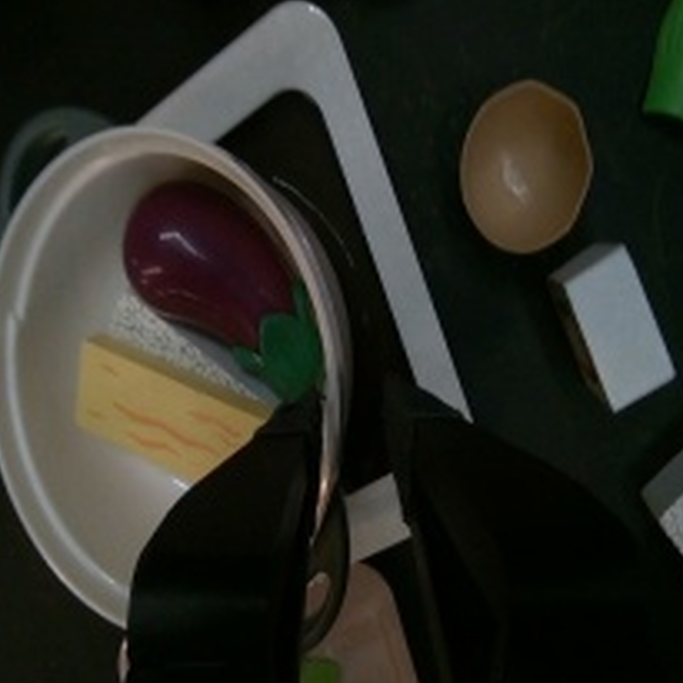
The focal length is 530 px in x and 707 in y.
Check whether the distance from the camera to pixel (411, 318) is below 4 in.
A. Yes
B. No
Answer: B
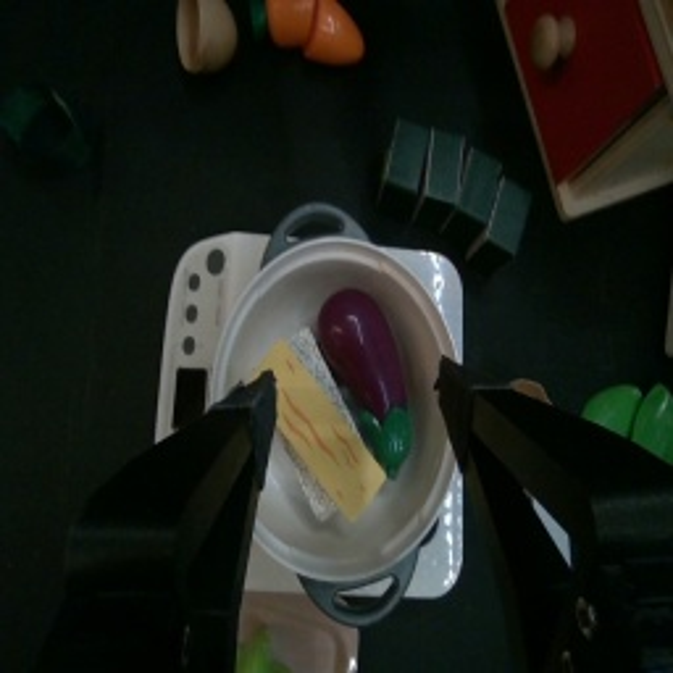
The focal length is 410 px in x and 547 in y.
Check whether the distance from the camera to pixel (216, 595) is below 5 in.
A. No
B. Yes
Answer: B
